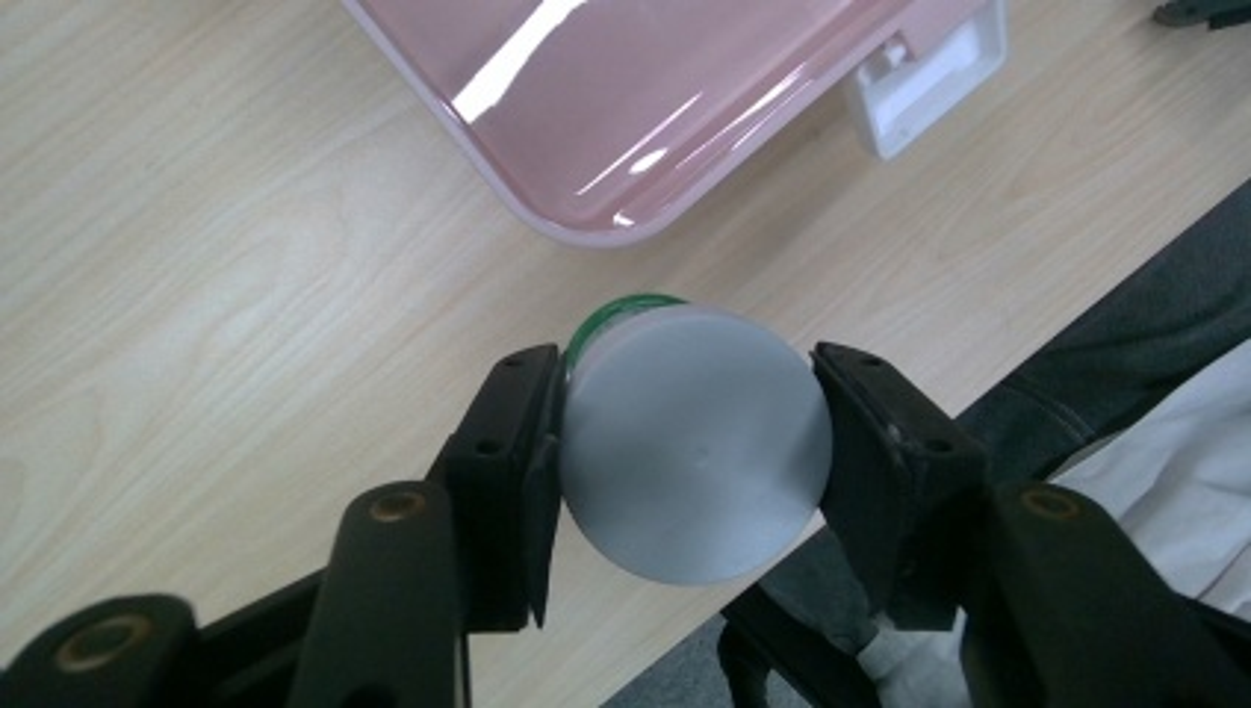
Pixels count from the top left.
Before I pick it up, is the small grey-capped jar wider than 7 centimeters?
a) Yes
b) No
b) No

